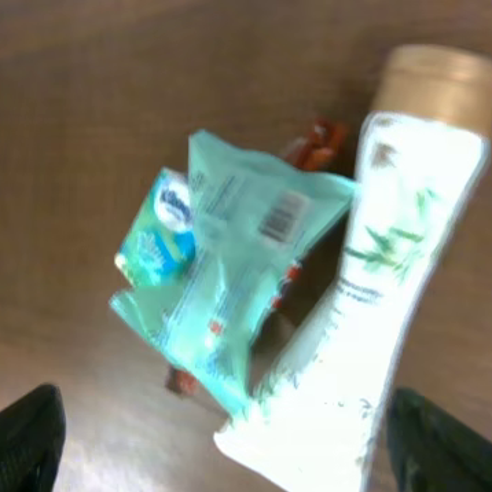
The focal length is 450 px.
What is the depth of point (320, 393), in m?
0.191
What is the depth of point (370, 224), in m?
0.175
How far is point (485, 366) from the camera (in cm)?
19.5
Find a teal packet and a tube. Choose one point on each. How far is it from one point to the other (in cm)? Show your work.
Teal packet: at (268, 206), depth ≈ 19.7 cm
Tube: at (301, 434), depth ≈ 20.4 cm
Gap across the image ≈ 10.5 cm
Depth gap = 20.4 − 19.7 = 0.7 cm
Total distance = √(gap across the image² + depth gap²) = √(10.5² + 0.7²) = 10.5 cm
